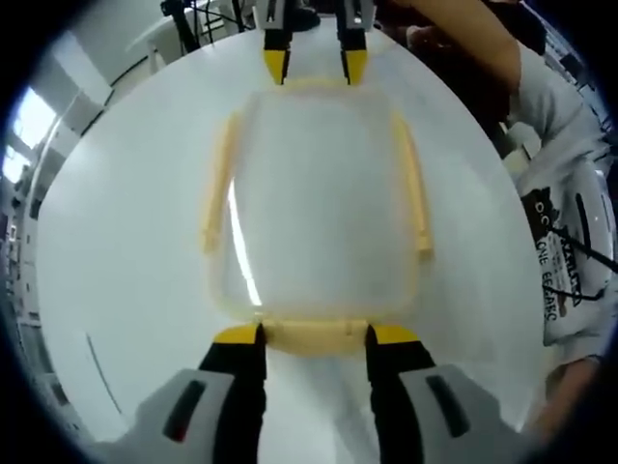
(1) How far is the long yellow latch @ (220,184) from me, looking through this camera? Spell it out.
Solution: One hundred forty-one millimetres.
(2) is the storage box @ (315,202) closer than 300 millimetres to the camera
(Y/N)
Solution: Y.
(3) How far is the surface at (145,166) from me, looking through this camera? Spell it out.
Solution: One hundred fifty millimetres.
